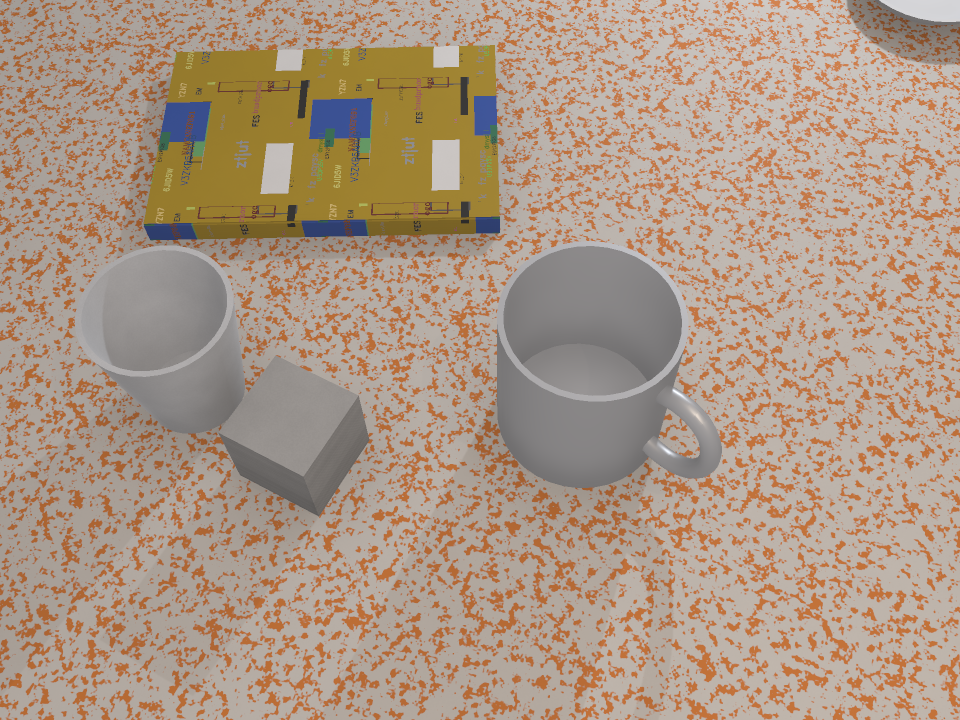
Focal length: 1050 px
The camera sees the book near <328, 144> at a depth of 643 millimetres.
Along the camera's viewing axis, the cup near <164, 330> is 562 millimetres out.
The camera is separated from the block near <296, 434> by 503 millimetres.
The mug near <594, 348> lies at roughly 577 millimetres from the camera.
